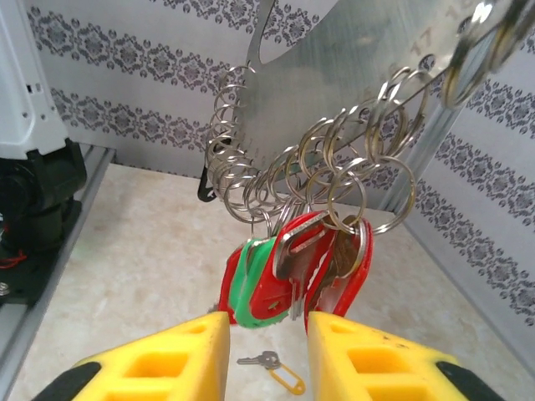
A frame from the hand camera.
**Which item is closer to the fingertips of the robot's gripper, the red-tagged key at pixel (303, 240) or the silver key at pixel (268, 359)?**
The red-tagged key.

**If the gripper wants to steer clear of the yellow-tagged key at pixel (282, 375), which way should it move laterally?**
Left.

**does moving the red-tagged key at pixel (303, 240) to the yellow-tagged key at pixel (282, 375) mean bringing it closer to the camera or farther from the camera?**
Farther.

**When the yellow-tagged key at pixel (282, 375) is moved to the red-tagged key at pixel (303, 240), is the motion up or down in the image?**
Up.

